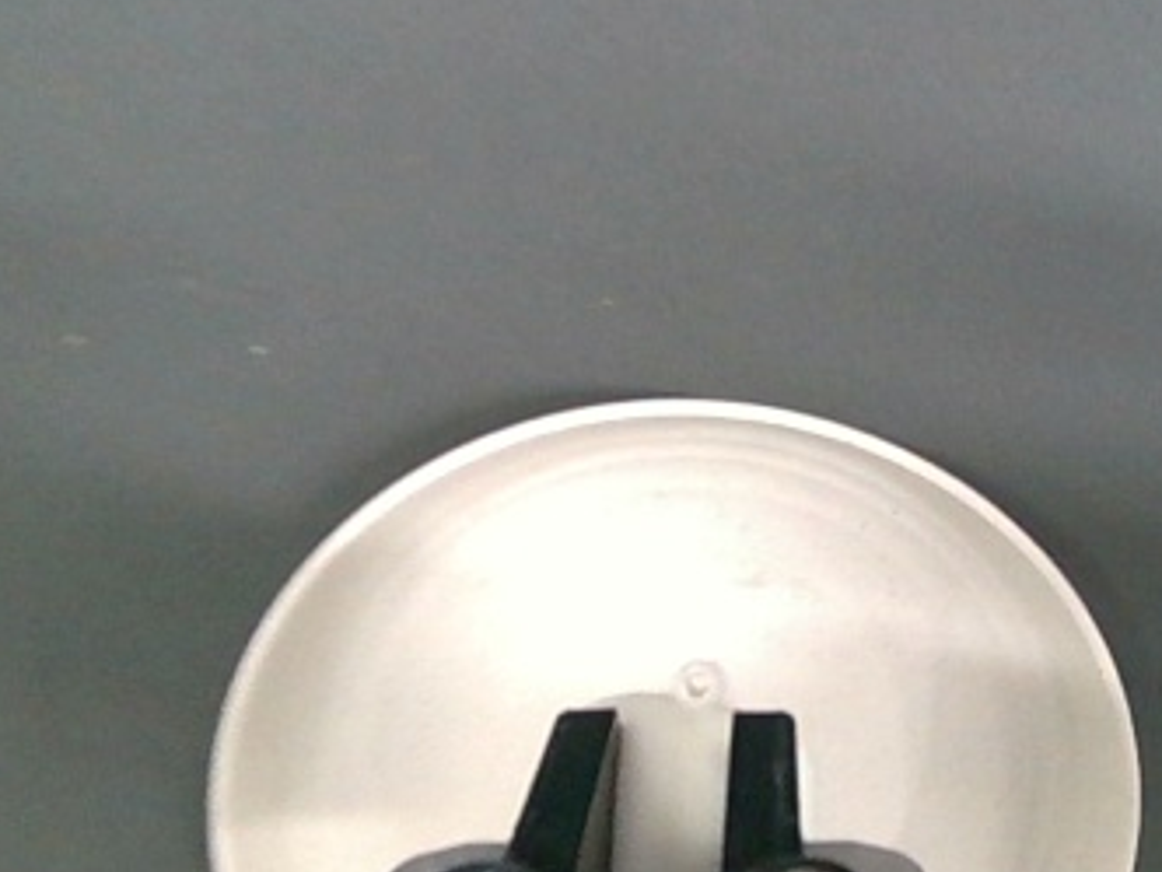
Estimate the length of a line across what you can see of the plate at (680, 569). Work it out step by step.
Real size ≈ 18.3 cm
Opposite edges: (235, 674), (1110, 654)
Apparent size = sqrt((1110 - 235)^2 + (674 - 654)^2) = 875 px
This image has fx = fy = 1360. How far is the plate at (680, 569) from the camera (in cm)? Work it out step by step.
Distance from the camera = focal length * real size / apparent size = 1360 * 18.3 / 875 = 28.4 cm
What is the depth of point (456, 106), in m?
0.281
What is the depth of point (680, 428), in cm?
28.4
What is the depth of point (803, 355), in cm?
29.6
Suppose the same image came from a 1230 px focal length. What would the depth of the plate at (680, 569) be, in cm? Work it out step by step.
Distance from the camera = focal length * real size / apparent size = 1230 * 18.3 / 875 = 25.7 cm
